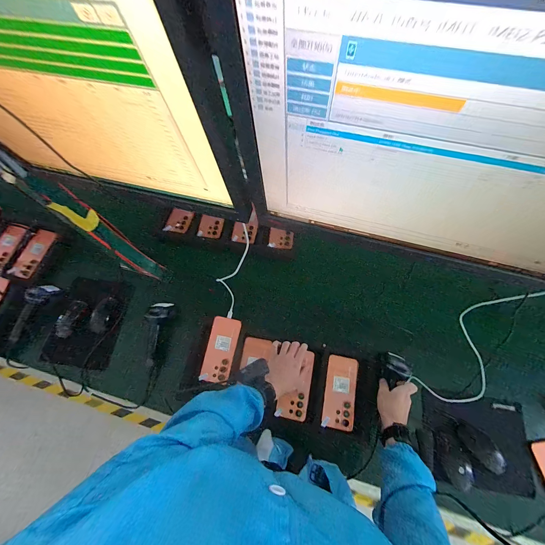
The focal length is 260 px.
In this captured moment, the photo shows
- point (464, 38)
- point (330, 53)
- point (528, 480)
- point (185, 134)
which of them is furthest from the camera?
point (528, 480)

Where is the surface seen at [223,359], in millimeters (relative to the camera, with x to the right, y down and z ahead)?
(-131, 231, 678)

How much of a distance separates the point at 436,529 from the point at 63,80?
27.05 inches

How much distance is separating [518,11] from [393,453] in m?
0.575

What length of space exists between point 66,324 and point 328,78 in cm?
87.8

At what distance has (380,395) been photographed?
58.2 centimetres

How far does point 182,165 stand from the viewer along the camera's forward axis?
0.945ft

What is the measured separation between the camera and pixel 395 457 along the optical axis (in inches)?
17.95

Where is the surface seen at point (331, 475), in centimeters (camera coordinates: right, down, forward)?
(11.7, 40.0, 50.3)

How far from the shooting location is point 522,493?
57.4 centimetres

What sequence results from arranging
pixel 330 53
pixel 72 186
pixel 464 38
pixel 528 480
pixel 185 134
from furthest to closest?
pixel 528 480 > pixel 72 186 > pixel 185 134 > pixel 330 53 > pixel 464 38

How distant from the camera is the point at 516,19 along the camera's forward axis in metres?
0.116

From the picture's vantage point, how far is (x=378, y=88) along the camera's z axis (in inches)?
6.31

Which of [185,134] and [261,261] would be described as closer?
[185,134]

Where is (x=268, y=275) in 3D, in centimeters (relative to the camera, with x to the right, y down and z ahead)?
(-1.3, 1.0, 80.9)

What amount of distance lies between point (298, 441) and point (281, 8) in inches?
28.60

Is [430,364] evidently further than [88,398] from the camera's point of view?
No

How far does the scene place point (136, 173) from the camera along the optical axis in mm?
329

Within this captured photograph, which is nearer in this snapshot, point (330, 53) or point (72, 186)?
point (330, 53)

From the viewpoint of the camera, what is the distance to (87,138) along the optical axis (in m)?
0.284

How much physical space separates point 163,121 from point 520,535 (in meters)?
1.015

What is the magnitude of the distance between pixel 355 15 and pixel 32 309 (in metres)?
0.965

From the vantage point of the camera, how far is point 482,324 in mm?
688
